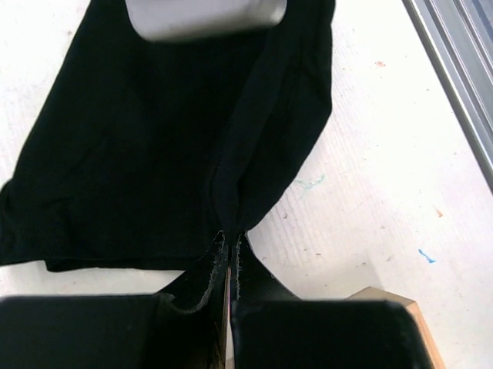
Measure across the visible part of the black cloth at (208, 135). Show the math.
Real span ~ 19.3 cm
Edges: (28, 135), (318, 135)
Apparent span = 318 - 28 = 290 px
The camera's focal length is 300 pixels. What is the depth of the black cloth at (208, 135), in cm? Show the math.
Distance from the camera = focal length * real span / apparent span = 300 * 19.3 / 290 = 20.0 cm
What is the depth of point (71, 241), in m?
0.18
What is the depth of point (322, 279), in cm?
21.3
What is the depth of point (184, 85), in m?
0.21
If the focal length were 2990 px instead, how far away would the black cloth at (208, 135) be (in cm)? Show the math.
Distance from the camera = focal length * real span / apparent span = 2990 * 19.3 / 290 = 199.0 cm
